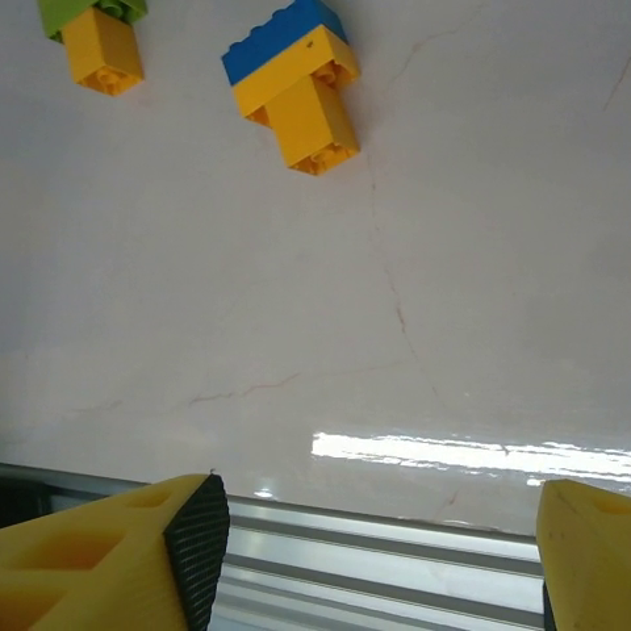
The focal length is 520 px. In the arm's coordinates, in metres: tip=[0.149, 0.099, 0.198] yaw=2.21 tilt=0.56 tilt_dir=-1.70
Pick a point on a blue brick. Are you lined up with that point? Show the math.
Blue brick: at (292, 23)
Where the gripper would land: (529, 352)
Gap right in the image: about -0.119 m
Gap up in the image: about 0.170 m
Image right, in the arm's axes = (cos(yaw), sin(yaw)) = (cos(2.21), sin(2.21)) = (-0.597, 0.803)
Image up, in the arm's axes = (-sin(yaw), cos(yaw)) = (-0.803, -0.597)
Move = gap right * image right + gap up * image up = -0.119 * (-0.597, 0.803) + 0.170 * (-0.803, -0.597) = (-0.065, -0.197) m
Goal = tip + move = (0.149, 0.099) + (-0.065, -0.197) = (0.084, -0.098) m
Distance to move = sqrt((-0.065)^2 + (-0.197)^2) = 0.207 m
Lined up (within 0.02 m)? 0.207 >= 0.02, so no
